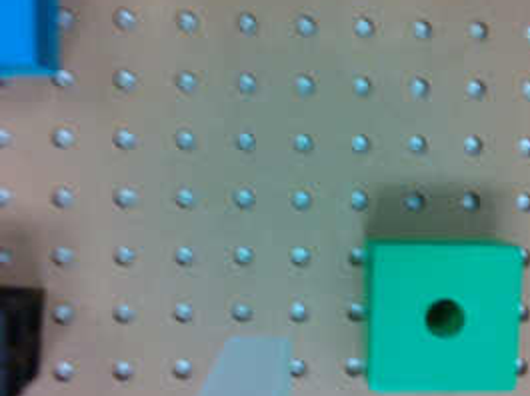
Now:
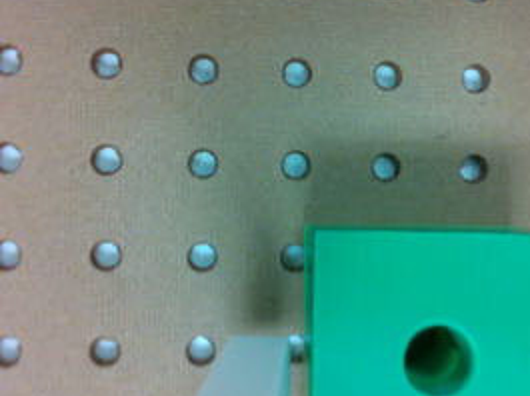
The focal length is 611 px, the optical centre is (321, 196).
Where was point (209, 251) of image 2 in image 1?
[305, 253]
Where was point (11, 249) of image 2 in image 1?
[186, 252]
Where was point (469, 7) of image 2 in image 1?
[470, 101]
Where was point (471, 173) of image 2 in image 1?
[469, 204]
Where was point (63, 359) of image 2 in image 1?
[219, 318]
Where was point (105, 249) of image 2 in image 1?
[243, 252]
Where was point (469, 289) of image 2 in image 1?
[463, 281]
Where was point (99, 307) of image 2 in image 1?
[240, 287]
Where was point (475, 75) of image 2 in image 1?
[473, 143]
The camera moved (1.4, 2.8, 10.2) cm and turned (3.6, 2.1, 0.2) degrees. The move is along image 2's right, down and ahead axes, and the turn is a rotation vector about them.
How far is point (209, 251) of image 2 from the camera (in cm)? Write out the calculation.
Same point in image 1: (305, 253)
Lens distortion: small
Without the rotation = (305, 253) rotated by (-3.6, -2.1, -0.2) degrees = (283, 292)
Disparity in x = 283 - 209 = 74 px
Pixels from centre = 283 - 321 = -38 px
Depth = (focal length · move right - pixels from centre · move ahead) / disparity = (611 · 1.4 - (-38) · 10.2) / 74 = (855.4 - (-387.6)) / 74 = 1243 / 74 = 16.8 cm
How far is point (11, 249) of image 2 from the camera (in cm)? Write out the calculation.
Same point in image 1: (186, 252)
Lens distortion: small
Without the rotation = (186, 252) rotated by (-3.6, -2.1, -0.2) degrees = (161, 292)
Disparity in x = 161 - 11 = 150 px
Pixels from centre = 161 - 321 = -160 px
Depth = (focal length · move right - pixels from centre · move ahead) / disparity = (611 · 1.4 - (-160) · 10.2) / 150 = (855.4 - (-1632)) / 150 = 2487.4 / 150 = 16.6 cm
